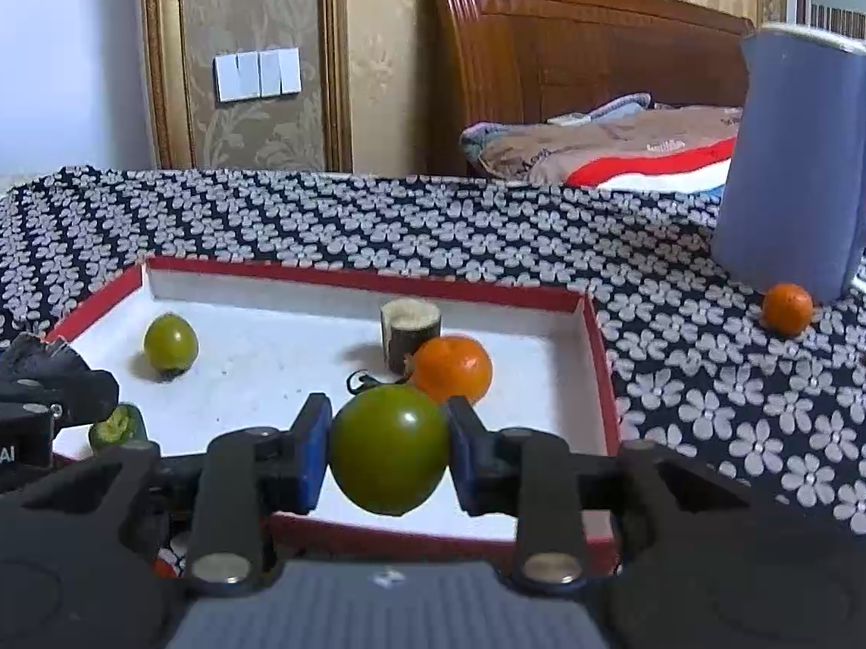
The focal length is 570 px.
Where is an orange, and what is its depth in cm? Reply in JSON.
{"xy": [451, 365], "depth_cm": 28.7}
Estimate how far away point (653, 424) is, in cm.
28.0
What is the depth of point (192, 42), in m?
0.962
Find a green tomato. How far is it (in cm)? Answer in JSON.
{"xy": [389, 444], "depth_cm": 12.1}
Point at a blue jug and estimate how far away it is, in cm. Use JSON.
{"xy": [797, 222], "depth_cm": 38.8}
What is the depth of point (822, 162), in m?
0.362
